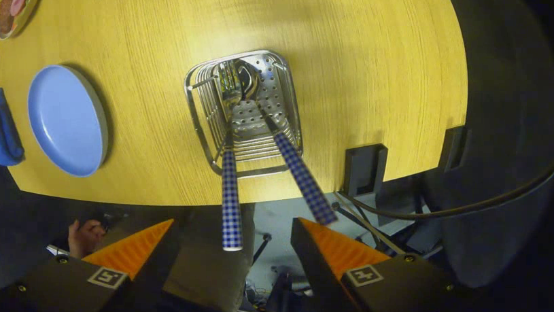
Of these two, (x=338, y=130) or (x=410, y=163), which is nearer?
(x=338, y=130)

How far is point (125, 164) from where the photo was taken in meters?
0.283

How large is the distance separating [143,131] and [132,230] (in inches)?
12.07

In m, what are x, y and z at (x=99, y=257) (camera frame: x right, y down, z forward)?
(-0.081, 0.061, 0.071)

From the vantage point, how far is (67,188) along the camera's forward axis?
0.318 m

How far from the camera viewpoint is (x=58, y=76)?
189mm

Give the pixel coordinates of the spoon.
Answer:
(300, 177)

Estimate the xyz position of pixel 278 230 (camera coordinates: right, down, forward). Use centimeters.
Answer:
(2.3, 54.1, 133.9)

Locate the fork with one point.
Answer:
(230, 196)

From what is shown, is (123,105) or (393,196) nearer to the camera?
(123,105)

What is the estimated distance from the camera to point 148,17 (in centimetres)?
18.1

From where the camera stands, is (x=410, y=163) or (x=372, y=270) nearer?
(x=372, y=270)

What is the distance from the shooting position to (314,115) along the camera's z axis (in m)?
0.259

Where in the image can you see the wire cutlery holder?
(200,109)

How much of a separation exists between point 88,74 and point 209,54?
190mm

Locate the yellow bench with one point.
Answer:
(342, 20)

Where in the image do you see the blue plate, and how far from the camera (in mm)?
(66,119), 233 mm

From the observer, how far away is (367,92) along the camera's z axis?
9.67 inches

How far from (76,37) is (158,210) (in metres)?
0.474

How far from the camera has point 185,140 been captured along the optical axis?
0.266 metres

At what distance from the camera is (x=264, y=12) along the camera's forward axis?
19.3 cm

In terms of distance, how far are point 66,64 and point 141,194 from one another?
0.917 ft
